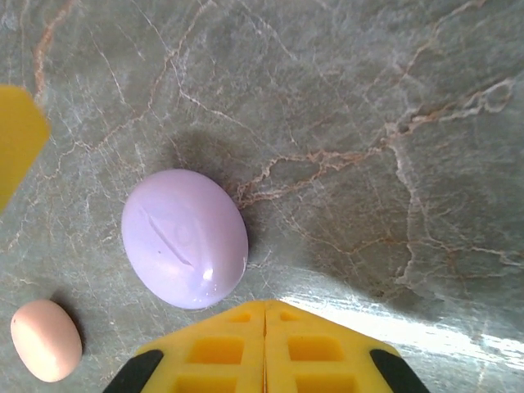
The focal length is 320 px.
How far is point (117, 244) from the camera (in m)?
0.15
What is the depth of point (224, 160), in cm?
10.9
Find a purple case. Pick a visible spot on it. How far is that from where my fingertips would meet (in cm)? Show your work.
Where the fingertips would meet: pixel (266, 314), depth ≈ 9.3 cm
Purple case: pixel (184, 237), depth ≈ 9.8 cm
Forward = object depth - fingertip depth = 9.8 - 9.3 = 0.5 cm
Right of the fingertips ≈ -2.5 cm
Down from the fingertips ≈ -2.2 cm
Straight-line distance = √(forward² + right² + down²) = √(0.5² + (-2.5)² + (-2.2)²) = 3.4 cm
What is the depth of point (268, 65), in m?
0.09
